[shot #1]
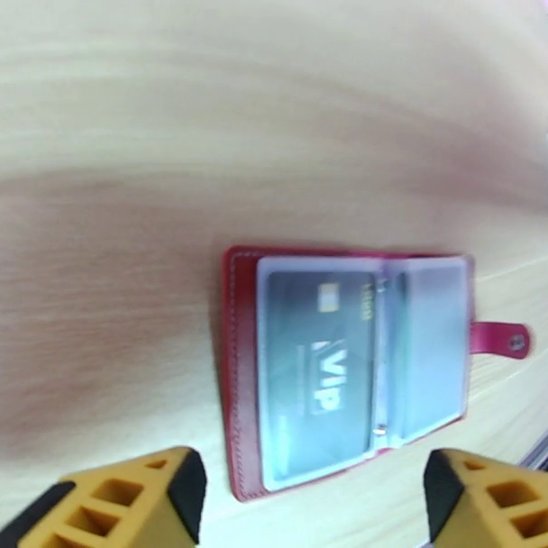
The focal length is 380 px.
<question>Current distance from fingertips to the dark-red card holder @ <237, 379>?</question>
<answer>Around 53 mm.</answer>
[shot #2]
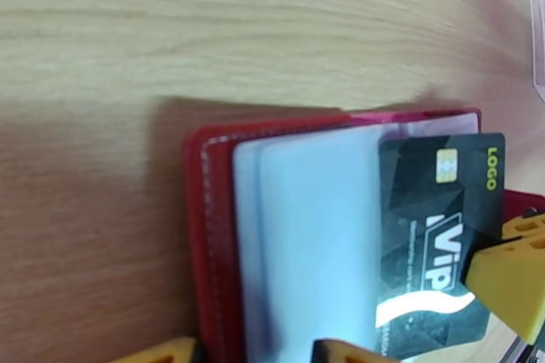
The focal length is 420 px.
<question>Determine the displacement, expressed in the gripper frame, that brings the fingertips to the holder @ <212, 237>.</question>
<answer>Left 10 mm, then up 28 mm, then forward 10 mm.</answer>
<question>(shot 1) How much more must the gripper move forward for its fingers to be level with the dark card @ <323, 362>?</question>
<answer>Around 60 mm.</answer>
